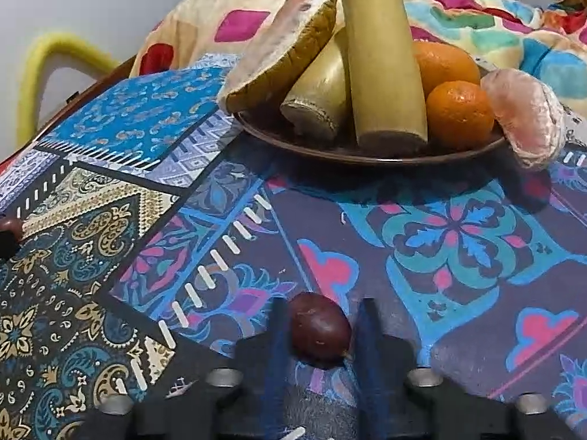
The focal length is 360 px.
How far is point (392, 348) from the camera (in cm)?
8.9
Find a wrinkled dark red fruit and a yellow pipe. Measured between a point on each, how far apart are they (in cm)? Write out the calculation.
Wrinkled dark red fruit: at (321, 330), depth ≈ 11.3 cm
Yellow pipe: at (52, 43), depth ≈ 85.6 cm
Difference in the image plane ≈ 113.7 cm
Depth difference = 85.6 - 11.3 = 74.3 cm
Straight-line distance = √(difference in the image plane² + depth difference²) = √(113.7² + 74.3²) = 135.8 cm
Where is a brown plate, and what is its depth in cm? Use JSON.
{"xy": [263, 124], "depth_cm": 19.9}
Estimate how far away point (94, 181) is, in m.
0.21
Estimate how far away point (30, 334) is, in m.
0.12
